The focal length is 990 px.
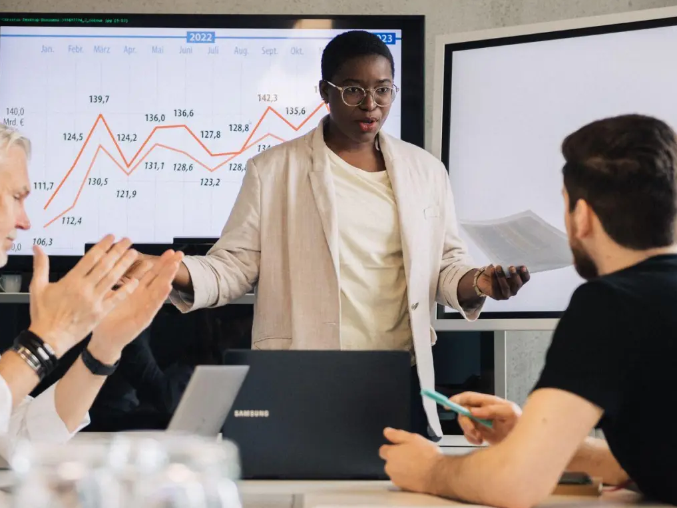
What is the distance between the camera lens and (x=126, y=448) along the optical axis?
729 mm

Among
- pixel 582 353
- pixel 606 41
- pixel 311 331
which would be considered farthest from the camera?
pixel 606 41

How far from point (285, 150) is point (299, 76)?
922mm

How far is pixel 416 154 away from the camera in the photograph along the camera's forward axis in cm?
271

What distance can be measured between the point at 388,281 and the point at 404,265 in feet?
0.26

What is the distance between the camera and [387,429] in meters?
1.61

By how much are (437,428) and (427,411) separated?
52 millimetres

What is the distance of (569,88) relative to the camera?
10.1ft

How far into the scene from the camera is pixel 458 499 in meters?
1.47

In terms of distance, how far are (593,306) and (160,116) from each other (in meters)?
2.41

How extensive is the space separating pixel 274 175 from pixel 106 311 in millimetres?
1022

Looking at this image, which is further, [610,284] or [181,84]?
[181,84]

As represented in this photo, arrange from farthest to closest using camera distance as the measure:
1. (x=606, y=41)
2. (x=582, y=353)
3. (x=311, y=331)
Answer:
(x=606, y=41) > (x=311, y=331) > (x=582, y=353)

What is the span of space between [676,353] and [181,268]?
130 centimetres

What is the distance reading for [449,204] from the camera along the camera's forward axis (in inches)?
107

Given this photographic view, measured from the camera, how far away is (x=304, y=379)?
162cm

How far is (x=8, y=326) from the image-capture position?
3518 millimetres

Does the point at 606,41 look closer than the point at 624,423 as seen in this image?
No

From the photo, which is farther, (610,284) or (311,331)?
(311,331)

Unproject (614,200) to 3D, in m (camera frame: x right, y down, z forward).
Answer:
(0.42, -0.08, 1.54)

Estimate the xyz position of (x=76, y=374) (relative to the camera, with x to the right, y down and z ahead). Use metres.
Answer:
(-0.50, 0.23, 1.87)

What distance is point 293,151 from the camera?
2675 mm

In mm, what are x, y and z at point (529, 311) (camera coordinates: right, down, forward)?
(594, 180, 3109)
